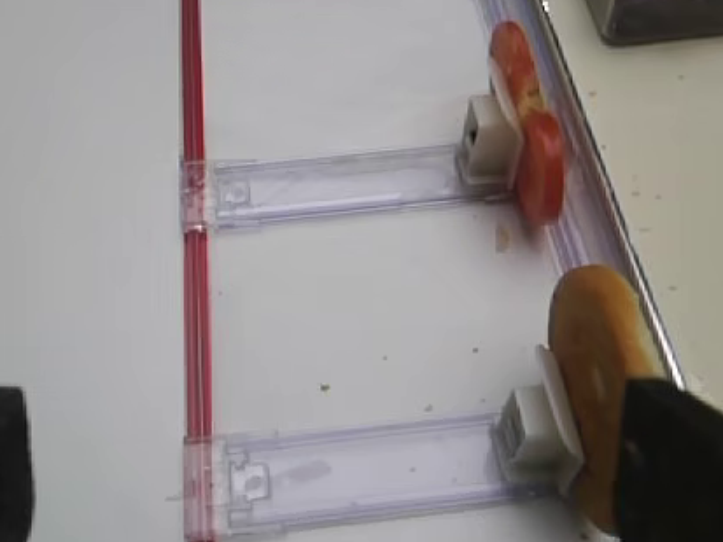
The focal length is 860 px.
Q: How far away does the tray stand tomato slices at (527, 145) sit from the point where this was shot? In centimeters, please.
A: 35.7 cm
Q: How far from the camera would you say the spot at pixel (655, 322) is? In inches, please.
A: 13.8 in
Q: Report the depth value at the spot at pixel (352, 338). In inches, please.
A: 14.4 in
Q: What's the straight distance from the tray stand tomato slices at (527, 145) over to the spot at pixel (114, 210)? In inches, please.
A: 7.5 in
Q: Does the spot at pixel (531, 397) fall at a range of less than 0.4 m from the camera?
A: Yes
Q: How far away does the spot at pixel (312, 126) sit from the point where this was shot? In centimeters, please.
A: 42.7 cm
